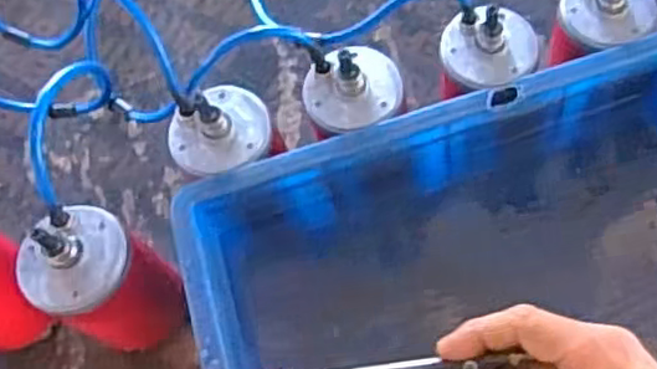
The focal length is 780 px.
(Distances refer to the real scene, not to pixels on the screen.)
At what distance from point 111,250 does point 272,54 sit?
0.283 metres

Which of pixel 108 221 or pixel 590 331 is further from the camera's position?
pixel 108 221

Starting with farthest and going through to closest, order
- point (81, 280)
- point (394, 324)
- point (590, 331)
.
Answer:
point (394, 324)
point (81, 280)
point (590, 331)

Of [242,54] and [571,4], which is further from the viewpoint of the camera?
[242,54]

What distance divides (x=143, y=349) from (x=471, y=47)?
1.158 ft

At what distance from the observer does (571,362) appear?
14.37 inches

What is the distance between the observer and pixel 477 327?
0.393 metres

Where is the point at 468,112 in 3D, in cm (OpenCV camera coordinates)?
(10.2, -5.2, 55.2)

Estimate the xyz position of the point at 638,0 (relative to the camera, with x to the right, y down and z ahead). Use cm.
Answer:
(23.5, -13.9, 55.8)

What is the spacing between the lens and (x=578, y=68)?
548 mm

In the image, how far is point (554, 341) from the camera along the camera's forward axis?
1.215 ft

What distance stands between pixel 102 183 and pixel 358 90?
0.291 metres

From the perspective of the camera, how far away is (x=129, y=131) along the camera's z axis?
0.742 metres

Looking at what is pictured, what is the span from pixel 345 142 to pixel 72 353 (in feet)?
0.967

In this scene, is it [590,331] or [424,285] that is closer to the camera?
[590,331]

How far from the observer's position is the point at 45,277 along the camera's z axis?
551 mm

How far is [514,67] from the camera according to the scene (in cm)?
55.7

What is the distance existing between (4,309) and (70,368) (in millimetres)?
84

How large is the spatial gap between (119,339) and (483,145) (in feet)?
1.057

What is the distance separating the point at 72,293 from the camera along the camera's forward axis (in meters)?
0.544

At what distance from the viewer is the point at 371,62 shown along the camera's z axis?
57.6 cm

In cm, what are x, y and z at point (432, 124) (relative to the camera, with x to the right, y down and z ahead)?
(7.6, -4.3, 55.6)

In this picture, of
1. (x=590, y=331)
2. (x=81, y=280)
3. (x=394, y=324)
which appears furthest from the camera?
(x=394, y=324)
